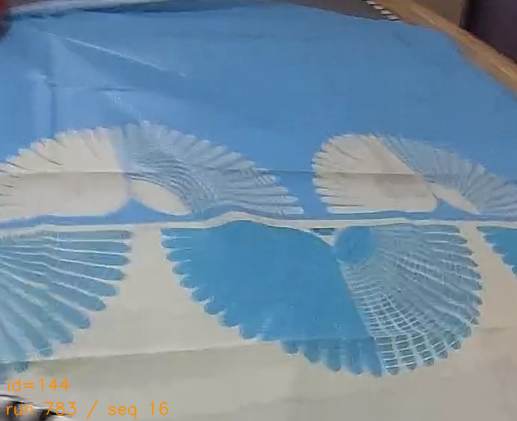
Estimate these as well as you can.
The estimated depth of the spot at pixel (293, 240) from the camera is 42.9 cm.
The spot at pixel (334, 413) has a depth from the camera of 29.8 cm.
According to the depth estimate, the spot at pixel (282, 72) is 72.6 cm from the camera.
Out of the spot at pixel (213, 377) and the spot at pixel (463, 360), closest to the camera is the spot at pixel (213, 377).
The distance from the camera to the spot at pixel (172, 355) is 31.3 cm.
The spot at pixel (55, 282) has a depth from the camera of 34.7 cm.
